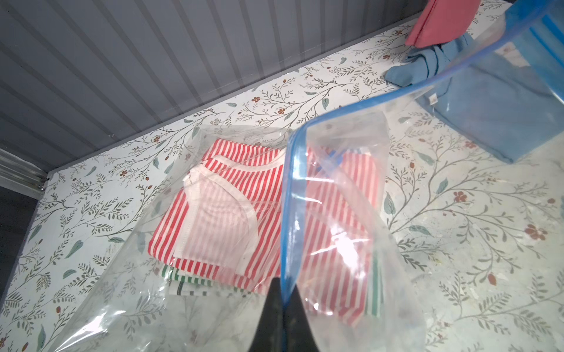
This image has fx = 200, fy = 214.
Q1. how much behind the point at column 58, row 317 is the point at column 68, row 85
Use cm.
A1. 9.9

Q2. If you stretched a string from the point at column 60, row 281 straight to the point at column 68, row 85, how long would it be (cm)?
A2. 34.0

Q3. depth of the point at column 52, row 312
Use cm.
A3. 29.7

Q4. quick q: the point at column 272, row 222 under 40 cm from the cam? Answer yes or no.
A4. Yes

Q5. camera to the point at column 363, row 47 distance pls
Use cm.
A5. 46.2

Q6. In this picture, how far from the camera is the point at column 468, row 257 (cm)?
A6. 23.0

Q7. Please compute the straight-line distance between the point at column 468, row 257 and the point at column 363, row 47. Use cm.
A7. 43.9

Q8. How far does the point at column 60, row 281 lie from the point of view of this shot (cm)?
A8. 31.9

